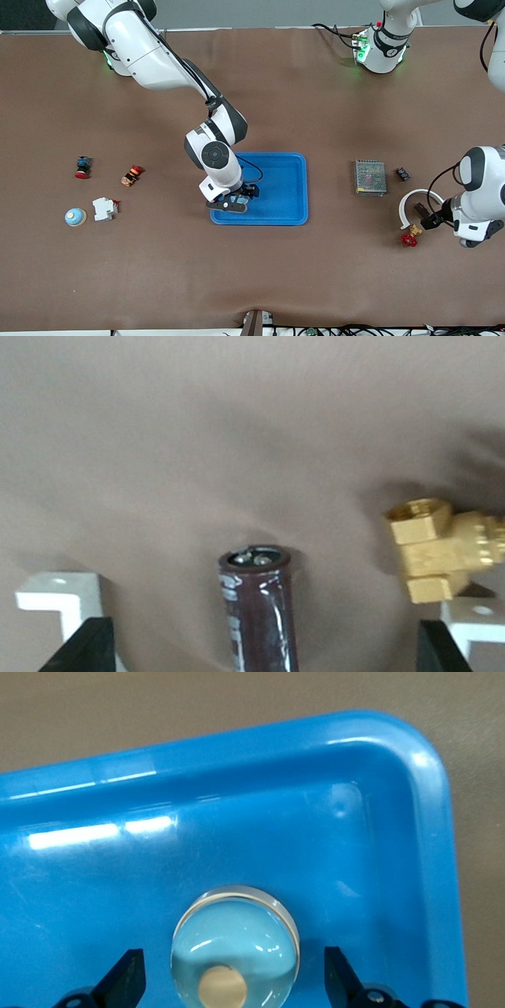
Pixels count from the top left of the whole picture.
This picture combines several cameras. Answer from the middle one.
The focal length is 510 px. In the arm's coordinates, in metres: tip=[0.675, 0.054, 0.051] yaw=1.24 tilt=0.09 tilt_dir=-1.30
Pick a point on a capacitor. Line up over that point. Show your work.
Capacitor: at (261, 630)
Where the gripper would land: (276, 605)
Offset right in the picture ≈ -0.007 m
Offset up in the picture ≈ -0.009 m
Picture right, in the arm's axes = (cos(yaw), sin(yaw)) = (cos(1.24), sin(1.24)) = (0.325, 0.946)
Picture up, in the arm's axes = (-sin(yaw), cos(yaw)) = (-0.946, 0.325)
Move = offset right × picture right + offset up × picture up = -0.007 × (0.325, 0.946) + (-0.009) × (-0.946, 0.325) = (0.006, -0.010) m
Target = tip + move = (0.675, 0.054) + (0.006, -0.010) = (0.681, 0.044) m
Length of the move = √(0.006² + (-0.010)²) = 0.012 m
Lined up already (within 0.02 m)? 0.012 < 0.02, so yes
